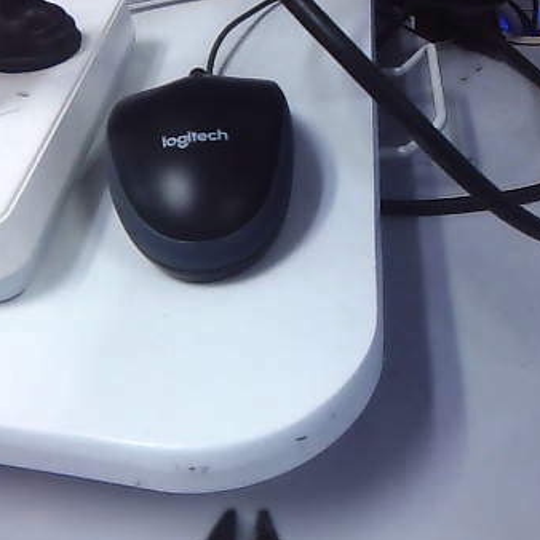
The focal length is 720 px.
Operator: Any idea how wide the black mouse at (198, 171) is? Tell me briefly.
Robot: 2.2 inches wide.
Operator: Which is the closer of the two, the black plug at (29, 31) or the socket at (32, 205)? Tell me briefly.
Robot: The socket.
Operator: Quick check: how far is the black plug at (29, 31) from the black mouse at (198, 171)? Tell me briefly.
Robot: ~4.3 inches
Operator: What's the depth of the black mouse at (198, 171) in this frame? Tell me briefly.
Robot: Close to 8.3 inches.
